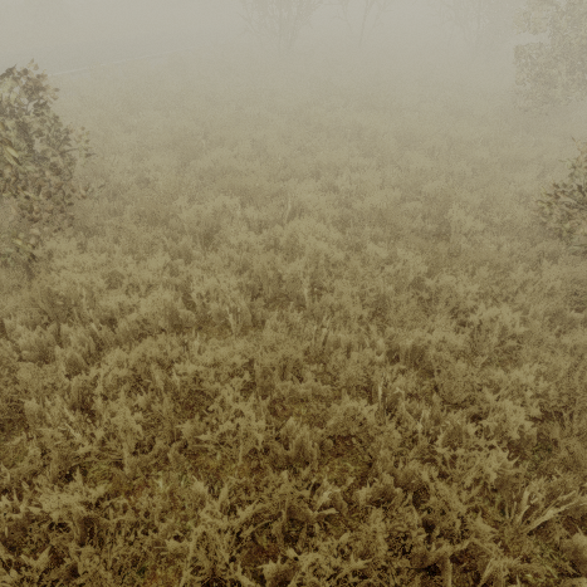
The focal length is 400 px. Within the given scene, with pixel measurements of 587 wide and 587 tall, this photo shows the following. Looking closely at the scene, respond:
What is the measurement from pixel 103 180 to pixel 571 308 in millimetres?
7447

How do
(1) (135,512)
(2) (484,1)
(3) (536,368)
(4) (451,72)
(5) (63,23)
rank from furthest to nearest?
(5) (63,23)
(2) (484,1)
(4) (451,72)
(3) (536,368)
(1) (135,512)

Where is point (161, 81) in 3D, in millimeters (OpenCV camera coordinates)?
(-4846, -7693, 14698)

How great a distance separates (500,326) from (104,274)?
4741 mm

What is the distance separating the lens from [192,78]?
14952 mm

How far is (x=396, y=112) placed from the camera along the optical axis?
12.1 m

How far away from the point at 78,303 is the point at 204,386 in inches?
72.7

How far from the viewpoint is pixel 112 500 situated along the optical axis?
2792mm

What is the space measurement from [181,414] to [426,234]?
502 cm

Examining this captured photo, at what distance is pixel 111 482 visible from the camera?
317 cm

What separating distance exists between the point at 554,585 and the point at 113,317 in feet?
15.1

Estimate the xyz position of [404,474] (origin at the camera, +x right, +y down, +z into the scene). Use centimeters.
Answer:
(85, 141, 313)

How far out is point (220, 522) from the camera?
95.0 inches

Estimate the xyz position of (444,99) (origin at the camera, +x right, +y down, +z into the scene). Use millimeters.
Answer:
(4581, -5910, 12978)

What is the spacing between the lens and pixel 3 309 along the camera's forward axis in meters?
4.33

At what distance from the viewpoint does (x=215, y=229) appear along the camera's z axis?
592 centimetres

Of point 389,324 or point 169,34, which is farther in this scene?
point 169,34

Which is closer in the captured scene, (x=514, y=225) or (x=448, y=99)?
(x=514, y=225)

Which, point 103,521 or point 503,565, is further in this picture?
point 503,565

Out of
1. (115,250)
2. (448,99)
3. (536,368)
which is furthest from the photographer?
(448,99)

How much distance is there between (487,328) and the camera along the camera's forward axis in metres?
4.57
